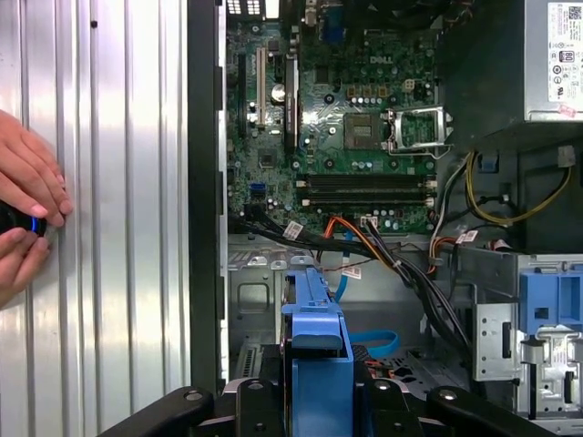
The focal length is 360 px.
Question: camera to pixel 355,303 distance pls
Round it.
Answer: Around 44 centimetres.

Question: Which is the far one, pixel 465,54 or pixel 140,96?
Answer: Pixel 140,96.

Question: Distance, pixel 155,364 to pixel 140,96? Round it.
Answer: approx 32 centimetres

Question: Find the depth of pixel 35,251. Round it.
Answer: Close to 39 centimetres.

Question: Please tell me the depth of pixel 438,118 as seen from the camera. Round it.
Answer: About 40 centimetres from the camera.

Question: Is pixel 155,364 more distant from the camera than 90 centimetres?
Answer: No

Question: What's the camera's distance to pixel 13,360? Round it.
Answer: About 42 centimetres from the camera.

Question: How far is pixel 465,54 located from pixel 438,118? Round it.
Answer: Best guess: 7 centimetres.

